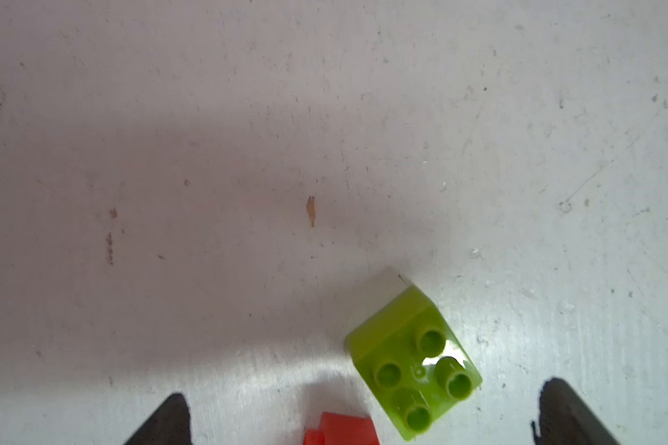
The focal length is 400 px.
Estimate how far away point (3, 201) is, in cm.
12.9
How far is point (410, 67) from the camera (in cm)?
13.8
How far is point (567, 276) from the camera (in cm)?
14.8
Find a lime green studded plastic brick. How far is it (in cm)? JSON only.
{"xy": [415, 366], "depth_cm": 12.4}
